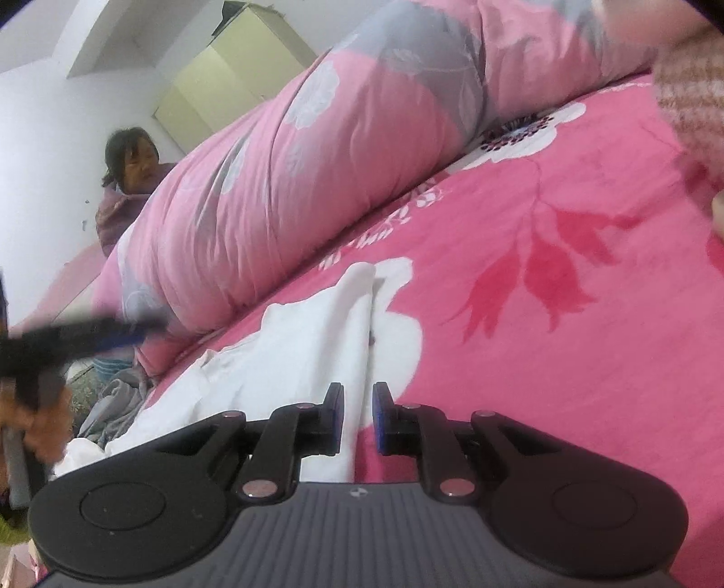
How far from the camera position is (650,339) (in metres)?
0.099

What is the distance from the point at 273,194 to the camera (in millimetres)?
399

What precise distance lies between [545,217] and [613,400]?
15.3 cm

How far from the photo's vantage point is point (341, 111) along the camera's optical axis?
0.349 metres

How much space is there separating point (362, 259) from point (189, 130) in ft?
6.767

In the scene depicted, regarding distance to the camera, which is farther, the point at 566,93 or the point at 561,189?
the point at 566,93

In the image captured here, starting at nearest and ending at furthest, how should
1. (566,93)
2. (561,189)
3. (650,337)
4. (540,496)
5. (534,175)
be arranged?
(540,496) → (650,337) → (561,189) → (534,175) → (566,93)

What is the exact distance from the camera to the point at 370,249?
36.0 centimetres

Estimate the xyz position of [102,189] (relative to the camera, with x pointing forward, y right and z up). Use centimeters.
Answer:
(132.4, -137.8, 65.3)

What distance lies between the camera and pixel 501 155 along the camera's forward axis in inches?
13.21

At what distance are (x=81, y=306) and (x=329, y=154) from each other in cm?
136.8

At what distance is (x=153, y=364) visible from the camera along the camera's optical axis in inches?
24.04

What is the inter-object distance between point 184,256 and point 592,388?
1.657ft

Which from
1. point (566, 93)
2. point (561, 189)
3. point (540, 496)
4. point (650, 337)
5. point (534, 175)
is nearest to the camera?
point (540, 496)

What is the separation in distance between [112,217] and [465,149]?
101.7 centimetres

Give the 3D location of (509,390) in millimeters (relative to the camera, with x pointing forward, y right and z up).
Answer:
(135, 65, -34)

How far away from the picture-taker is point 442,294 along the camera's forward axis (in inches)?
8.79

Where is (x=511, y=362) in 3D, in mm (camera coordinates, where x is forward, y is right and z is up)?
(146, 70, -24)

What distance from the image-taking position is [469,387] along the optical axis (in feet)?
0.497

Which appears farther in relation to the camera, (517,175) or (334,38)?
(334,38)

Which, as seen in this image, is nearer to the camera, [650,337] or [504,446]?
[504,446]

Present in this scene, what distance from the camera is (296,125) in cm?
37.0

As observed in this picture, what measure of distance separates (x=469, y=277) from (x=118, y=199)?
1092 millimetres
